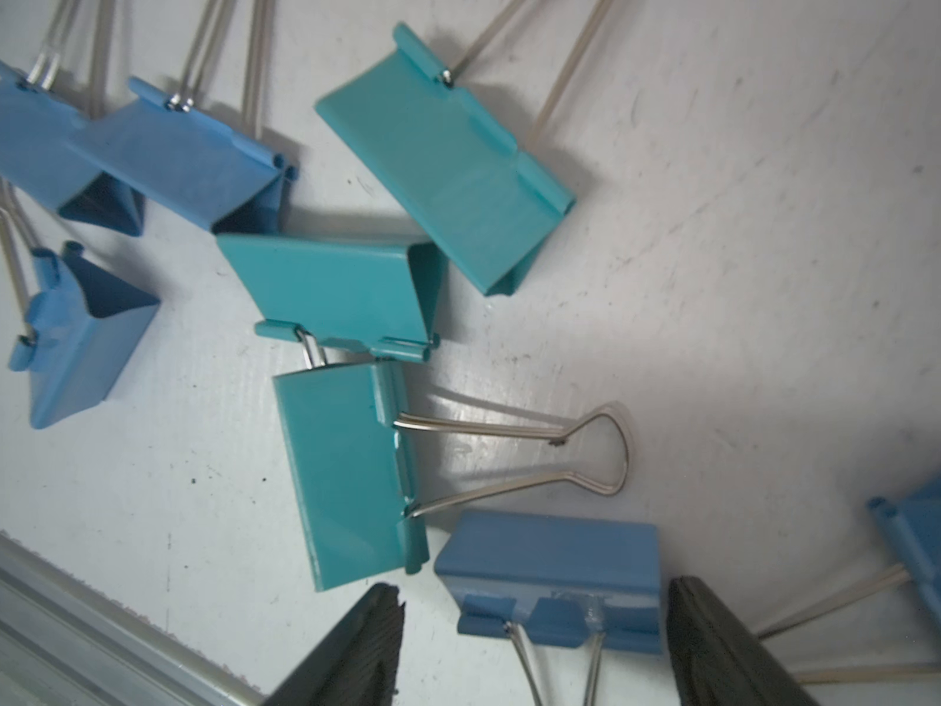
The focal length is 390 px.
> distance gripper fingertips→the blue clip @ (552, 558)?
0.7 in
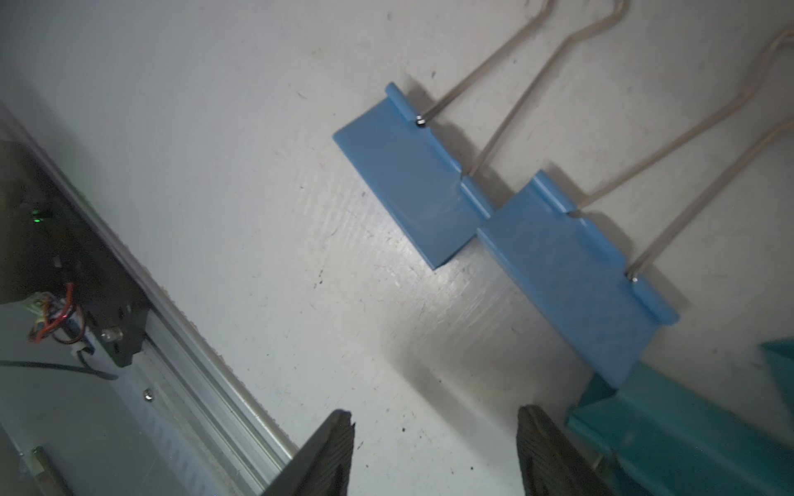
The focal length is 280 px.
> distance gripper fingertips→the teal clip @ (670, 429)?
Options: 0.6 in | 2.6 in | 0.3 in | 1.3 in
2.6 in
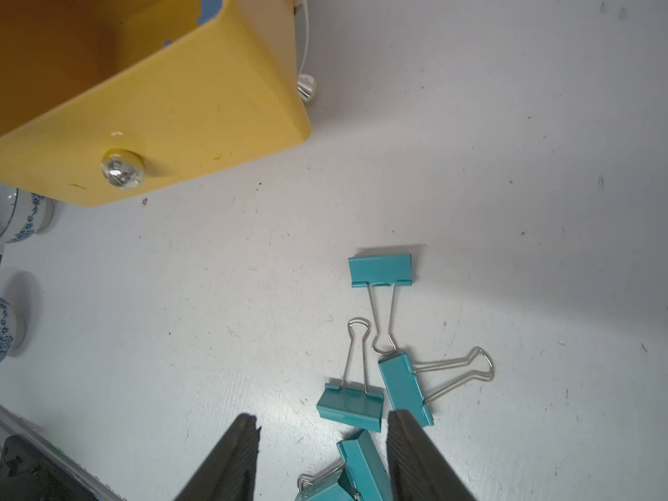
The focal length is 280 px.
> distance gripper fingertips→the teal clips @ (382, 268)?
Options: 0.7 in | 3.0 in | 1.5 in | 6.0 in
6.0 in
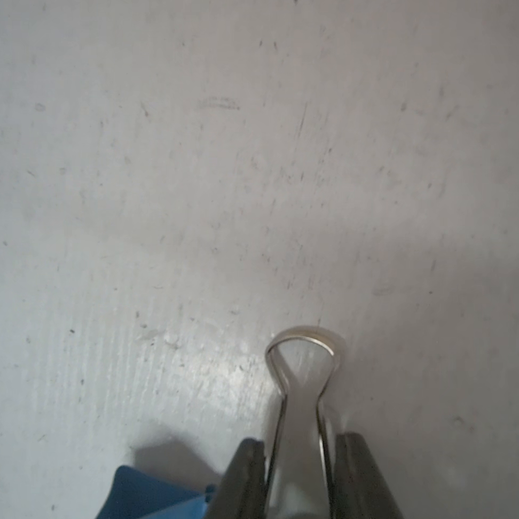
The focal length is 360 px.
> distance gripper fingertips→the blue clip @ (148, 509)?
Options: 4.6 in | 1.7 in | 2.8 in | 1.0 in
1.7 in
